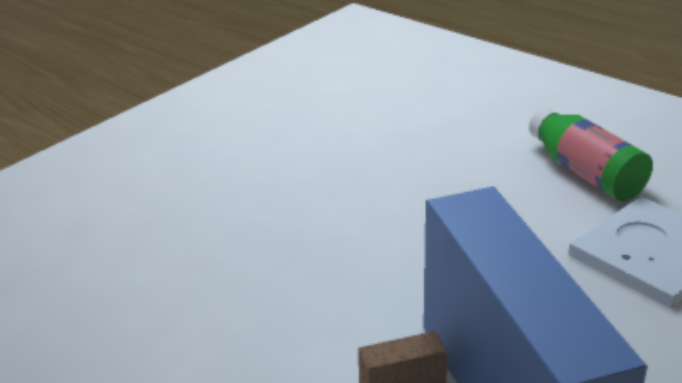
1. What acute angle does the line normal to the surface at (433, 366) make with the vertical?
90°
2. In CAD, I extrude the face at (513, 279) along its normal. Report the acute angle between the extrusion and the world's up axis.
0°
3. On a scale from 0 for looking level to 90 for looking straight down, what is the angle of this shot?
32°
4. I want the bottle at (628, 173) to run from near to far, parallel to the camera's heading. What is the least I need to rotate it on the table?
29°
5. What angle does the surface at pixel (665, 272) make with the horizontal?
0°
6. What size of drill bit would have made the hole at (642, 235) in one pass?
4.1 centimetres
